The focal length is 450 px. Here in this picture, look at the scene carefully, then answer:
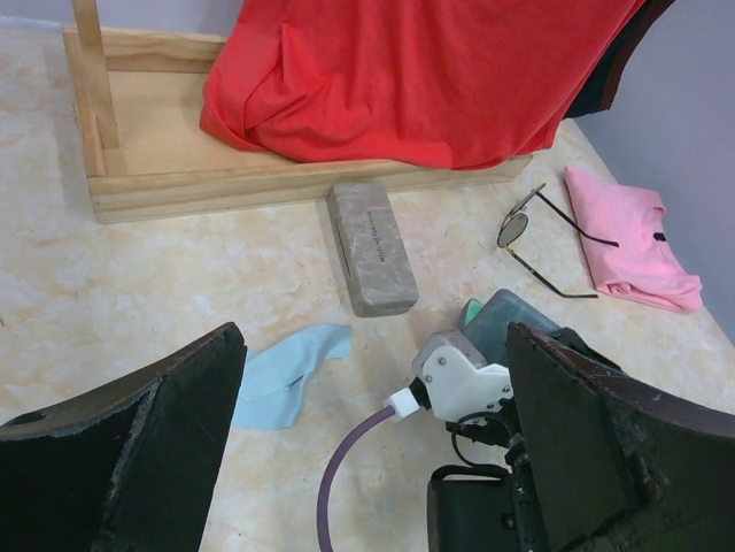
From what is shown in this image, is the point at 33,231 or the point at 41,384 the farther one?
the point at 33,231

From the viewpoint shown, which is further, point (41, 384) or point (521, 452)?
point (41, 384)

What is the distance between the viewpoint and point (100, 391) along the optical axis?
9.2 cm

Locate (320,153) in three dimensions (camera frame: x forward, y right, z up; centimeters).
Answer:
(54.2, -6.3, 14.9)

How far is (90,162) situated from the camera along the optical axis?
0.405 meters

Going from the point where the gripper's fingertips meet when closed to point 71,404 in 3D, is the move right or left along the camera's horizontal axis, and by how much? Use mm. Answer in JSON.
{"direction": "left", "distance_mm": 58}

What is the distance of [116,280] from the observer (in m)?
0.413

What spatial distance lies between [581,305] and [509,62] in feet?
1.079

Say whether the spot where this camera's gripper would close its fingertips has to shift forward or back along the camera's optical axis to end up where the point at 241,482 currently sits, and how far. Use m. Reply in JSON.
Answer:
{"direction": "forward", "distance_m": 0.215}

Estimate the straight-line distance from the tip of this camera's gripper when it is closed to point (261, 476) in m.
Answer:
0.282

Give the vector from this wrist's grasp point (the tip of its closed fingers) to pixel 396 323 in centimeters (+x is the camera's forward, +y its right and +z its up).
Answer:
(34.5, 2.5, -3.2)

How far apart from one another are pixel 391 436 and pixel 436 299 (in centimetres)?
17.2

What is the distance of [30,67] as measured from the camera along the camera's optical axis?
50.3cm

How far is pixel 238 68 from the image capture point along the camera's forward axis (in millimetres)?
495

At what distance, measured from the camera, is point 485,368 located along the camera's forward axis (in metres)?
0.307

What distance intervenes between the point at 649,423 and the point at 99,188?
0.449 metres

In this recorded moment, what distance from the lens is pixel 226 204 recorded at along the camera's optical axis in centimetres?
48.3

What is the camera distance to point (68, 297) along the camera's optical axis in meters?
0.392

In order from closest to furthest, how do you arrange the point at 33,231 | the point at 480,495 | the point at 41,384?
the point at 480,495
the point at 41,384
the point at 33,231

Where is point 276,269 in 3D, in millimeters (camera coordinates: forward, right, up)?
(477, -103, 8)

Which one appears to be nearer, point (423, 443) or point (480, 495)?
point (480, 495)

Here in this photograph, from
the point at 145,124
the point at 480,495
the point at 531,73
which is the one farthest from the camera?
the point at 145,124

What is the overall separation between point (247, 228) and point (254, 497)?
0.268m

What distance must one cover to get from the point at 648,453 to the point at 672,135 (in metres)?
0.904

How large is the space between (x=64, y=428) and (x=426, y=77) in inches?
20.69

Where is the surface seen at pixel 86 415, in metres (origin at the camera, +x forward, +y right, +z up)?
(0.076, -0.049, -0.024)

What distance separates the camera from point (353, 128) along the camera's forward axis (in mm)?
540
